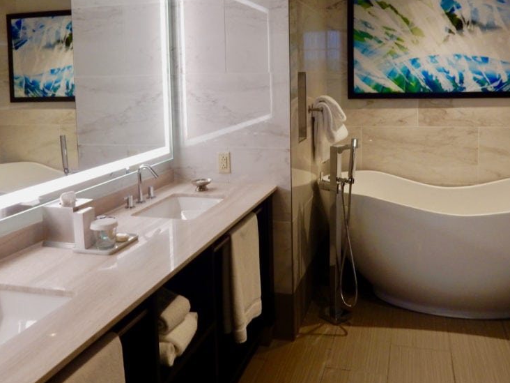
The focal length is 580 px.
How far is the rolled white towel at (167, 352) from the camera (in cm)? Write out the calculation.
Edge pixels: (166, 342), (168, 366)
Actual size ~ 8.2 cm
Apparent size = sqrt((168 - 166)**2 + (366 - 342)**2) = 24 px
Distance from the camera = focal length * actual size / apparent size = 580 * 8.2 / 24 = 198.2 cm
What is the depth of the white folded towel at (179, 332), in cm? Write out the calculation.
Edge pixels: (196, 312), (171, 344)
Actual size ~ 13.9 cm
Apparent size = sqrt((196 - 171)**2 + (344 - 312)**2) = 41 px
Distance from the camera = focal length * actual size / apparent size = 580 * 13.9 / 41 = 196.6 cm
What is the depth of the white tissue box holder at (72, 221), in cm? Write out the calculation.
Edge pixels: (42, 217), (95, 217)
Actual size ~ 19.3 cm
Apparent size = 95 - 42 = 53 px
Distance from the camera = focal length * actual size / apparent size = 580 * 19.3 / 53 = 211.2 cm
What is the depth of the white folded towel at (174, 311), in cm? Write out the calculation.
Edge pixels: (164, 288), (164, 334)
Actual size ~ 16.0 cm
Apparent size = 334 - 288 = 46 px
Distance from the camera = focal length * actual size / apparent size = 580 * 16.0 / 46 = 201.7 cm
